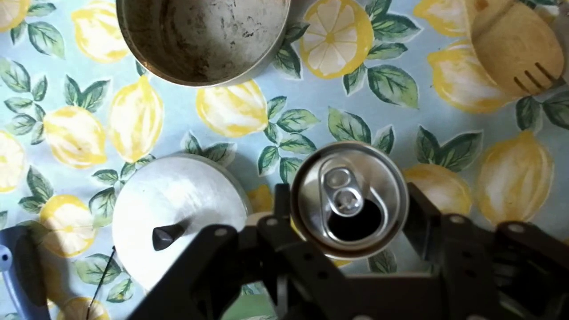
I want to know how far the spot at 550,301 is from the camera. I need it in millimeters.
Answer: The spot at 550,301 sits about 107 millimeters away.
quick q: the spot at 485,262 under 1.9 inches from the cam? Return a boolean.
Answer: False
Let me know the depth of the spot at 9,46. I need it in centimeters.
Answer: That's 38.2 centimeters.
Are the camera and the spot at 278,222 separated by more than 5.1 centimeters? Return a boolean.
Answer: True
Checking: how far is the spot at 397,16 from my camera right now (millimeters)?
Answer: The depth is 314 millimeters.
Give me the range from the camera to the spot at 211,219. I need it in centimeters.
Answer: Somewhere near 32.4 centimeters.
